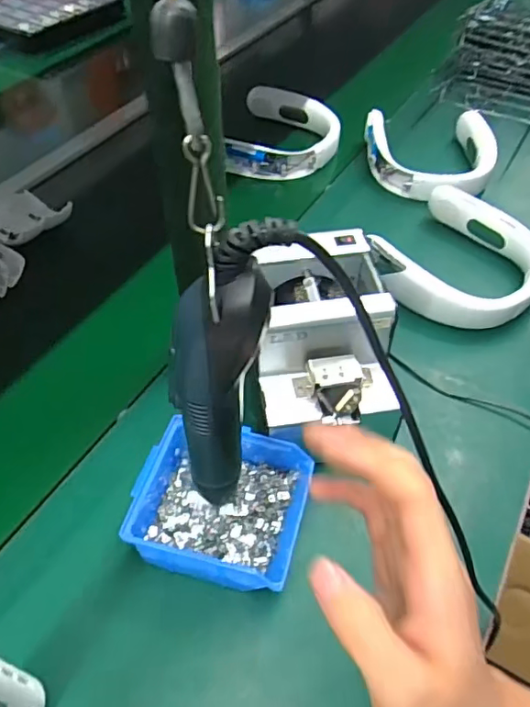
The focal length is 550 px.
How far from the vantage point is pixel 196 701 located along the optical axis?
0.43 metres

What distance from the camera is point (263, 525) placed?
1.587ft

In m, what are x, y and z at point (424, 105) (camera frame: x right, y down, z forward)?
(0.297, -0.463, 1.028)

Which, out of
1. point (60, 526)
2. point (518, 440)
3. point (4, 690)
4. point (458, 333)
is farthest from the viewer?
point (458, 333)

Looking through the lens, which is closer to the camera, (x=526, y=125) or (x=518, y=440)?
(x=518, y=440)

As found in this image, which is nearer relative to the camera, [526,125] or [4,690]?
[4,690]

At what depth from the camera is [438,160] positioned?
101.0cm

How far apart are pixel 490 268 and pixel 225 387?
57.9cm

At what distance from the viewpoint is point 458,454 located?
56.0 cm

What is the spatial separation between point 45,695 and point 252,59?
2.23 m

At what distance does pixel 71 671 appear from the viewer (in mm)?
430

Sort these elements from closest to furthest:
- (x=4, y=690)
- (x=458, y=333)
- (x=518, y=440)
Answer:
(x=4, y=690), (x=518, y=440), (x=458, y=333)

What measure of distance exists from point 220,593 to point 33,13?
146.0 centimetres

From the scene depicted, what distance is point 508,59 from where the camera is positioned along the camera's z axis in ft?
3.67

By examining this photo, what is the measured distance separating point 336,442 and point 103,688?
306 millimetres

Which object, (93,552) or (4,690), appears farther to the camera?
(93,552)

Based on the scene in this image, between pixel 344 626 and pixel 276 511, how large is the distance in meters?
0.24

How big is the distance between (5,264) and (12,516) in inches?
13.21

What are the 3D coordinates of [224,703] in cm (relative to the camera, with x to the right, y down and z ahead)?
(-3.1, 27.0, 42.4)

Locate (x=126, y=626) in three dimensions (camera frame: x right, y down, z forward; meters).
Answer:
(-0.115, 0.227, 0.457)

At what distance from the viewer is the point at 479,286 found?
72.0 centimetres

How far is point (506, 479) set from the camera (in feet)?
1.75

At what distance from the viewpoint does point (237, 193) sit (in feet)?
3.25
